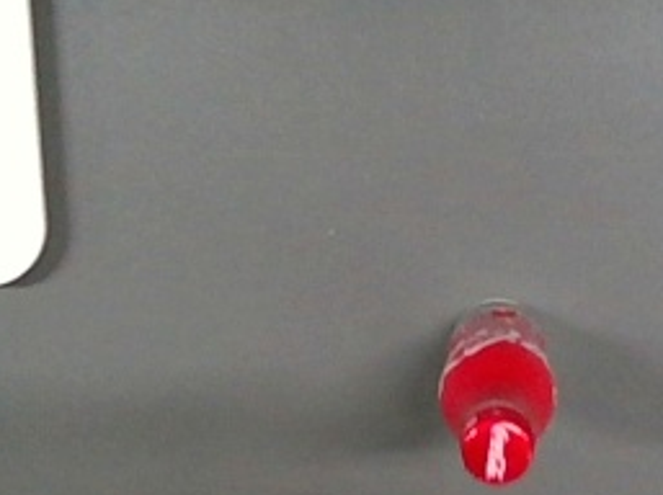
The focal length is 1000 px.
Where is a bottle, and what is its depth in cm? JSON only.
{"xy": [496, 390], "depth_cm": 41.2}
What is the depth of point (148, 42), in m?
0.506
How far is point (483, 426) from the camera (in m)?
0.382
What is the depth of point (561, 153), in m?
0.518
